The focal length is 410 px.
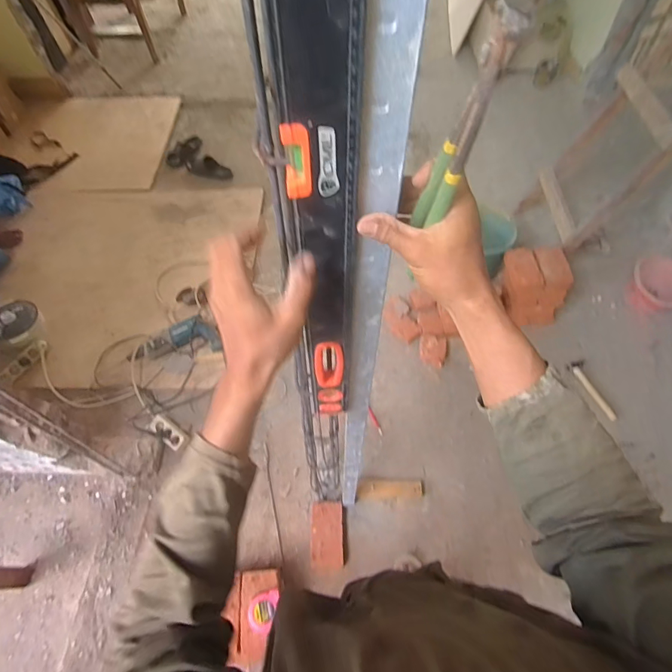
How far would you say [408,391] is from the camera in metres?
1.685

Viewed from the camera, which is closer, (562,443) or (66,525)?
(562,443)

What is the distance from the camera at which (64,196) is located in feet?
7.191

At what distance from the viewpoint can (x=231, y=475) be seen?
363 millimetres

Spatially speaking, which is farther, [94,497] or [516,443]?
[94,497]

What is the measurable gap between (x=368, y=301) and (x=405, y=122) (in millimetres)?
212

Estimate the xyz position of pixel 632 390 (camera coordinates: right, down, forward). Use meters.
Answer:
(1.199, 0.219, 1.670)

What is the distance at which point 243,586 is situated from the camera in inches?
45.62

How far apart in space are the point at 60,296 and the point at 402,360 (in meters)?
1.473

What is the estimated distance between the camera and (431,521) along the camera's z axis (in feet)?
4.528

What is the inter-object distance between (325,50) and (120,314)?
1827 millimetres

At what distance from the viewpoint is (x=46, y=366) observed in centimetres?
162.9

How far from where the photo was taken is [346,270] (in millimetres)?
430

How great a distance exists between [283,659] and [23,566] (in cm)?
140.0

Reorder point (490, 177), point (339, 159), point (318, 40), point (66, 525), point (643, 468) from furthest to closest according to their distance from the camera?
point (490, 177), point (643, 468), point (66, 525), point (339, 159), point (318, 40)

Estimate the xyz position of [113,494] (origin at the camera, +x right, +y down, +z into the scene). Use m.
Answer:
(-0.723, 0.517, 1.348)

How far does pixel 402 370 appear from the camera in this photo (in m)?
1.702

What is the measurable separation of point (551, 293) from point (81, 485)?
190.1 cm

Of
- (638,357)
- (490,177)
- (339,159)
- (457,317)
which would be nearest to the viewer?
(339,159)

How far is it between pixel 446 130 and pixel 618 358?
4.816ft

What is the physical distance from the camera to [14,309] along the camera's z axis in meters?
1.663

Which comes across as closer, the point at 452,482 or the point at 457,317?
the point at 457,317

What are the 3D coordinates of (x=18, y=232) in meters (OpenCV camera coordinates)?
(-1.506, -0.490, 1.971)
